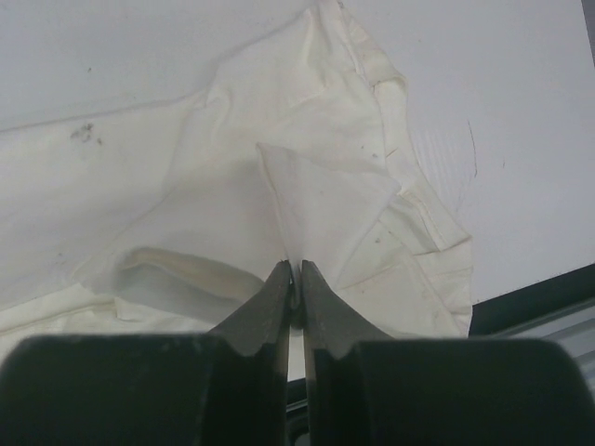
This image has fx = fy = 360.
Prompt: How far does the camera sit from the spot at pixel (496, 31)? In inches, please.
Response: Approximately 12.2 inches.

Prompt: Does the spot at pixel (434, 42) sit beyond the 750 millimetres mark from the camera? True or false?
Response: false

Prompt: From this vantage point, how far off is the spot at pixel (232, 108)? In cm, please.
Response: I'd say 27.6 centimetres.

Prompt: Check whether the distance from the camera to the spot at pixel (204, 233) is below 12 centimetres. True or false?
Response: false

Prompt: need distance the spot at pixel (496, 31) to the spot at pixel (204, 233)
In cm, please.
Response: ~30.0 centimetres

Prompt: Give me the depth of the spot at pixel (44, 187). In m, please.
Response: Maybe 0.257 metres.

